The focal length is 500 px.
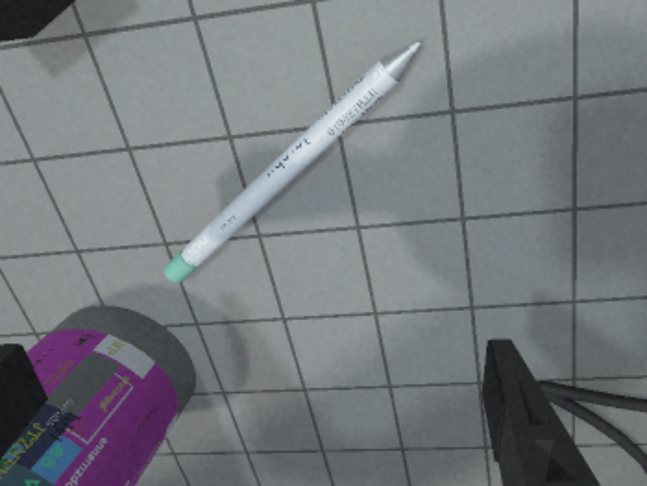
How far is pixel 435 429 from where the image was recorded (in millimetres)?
207

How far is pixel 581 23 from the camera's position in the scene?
0.409 ft

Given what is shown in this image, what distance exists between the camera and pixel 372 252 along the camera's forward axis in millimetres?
175

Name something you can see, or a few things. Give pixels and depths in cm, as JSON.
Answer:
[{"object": "pen", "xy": [292, 161], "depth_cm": 15.7}]

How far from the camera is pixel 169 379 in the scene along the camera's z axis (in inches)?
8.07
